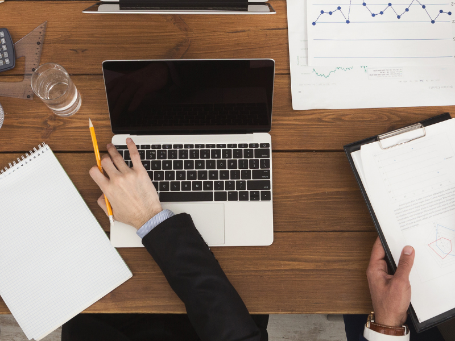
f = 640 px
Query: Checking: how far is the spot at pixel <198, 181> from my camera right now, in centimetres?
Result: About 109.1 cm
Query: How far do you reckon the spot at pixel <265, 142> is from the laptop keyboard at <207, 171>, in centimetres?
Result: About 11.1 cm
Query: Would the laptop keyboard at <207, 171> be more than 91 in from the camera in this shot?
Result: Nope
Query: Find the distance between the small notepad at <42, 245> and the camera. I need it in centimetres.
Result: About 106.9 cm
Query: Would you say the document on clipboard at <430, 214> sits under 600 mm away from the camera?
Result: Nope
